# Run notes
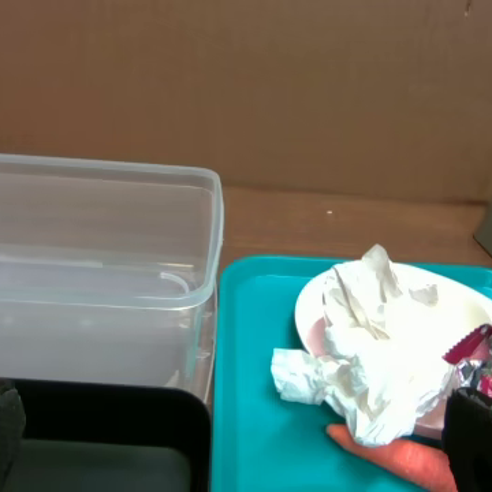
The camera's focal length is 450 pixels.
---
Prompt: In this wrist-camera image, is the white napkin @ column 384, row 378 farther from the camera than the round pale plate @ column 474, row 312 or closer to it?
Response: closer

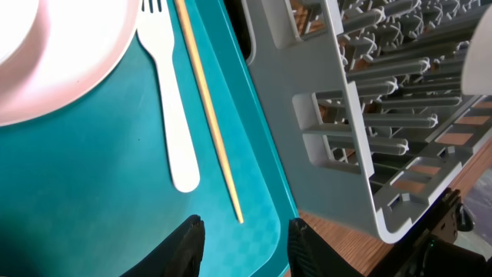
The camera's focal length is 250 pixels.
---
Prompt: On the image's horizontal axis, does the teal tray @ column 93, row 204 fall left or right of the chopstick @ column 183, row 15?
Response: left

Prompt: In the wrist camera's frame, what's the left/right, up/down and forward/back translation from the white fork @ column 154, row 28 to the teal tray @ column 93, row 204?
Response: left: 0.042 m, down: 0.126 m, back: 0.005 m

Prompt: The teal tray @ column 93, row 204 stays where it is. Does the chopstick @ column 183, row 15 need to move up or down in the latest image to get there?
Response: down

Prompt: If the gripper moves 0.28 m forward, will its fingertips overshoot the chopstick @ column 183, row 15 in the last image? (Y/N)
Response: Y

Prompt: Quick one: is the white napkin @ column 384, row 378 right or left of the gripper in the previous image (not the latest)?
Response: right

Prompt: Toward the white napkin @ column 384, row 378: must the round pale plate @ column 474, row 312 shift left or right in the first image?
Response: left

